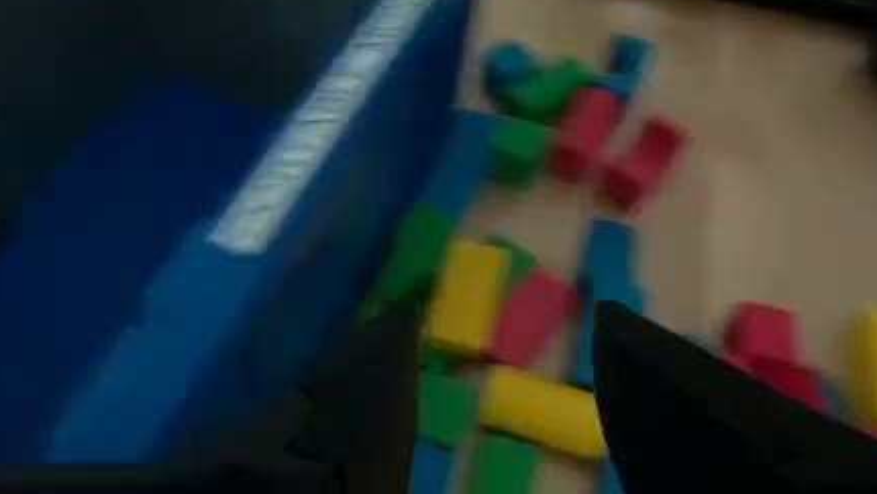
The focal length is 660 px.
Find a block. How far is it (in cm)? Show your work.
Pixel: (539, 415)
Edge pixels: (535, 443), (554, 383)
Size in the image = sqrt((554 - 535)^2 + (443 - 383)^2) = 63 px
Actual size ≈ 2.9 cm
Distance from the camera = focal length * actual size / size in the image = 660 * 2.9 / 63 = 30.4 cm
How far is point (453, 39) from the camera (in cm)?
32.3
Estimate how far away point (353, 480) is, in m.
0.060
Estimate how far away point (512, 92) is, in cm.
43.3
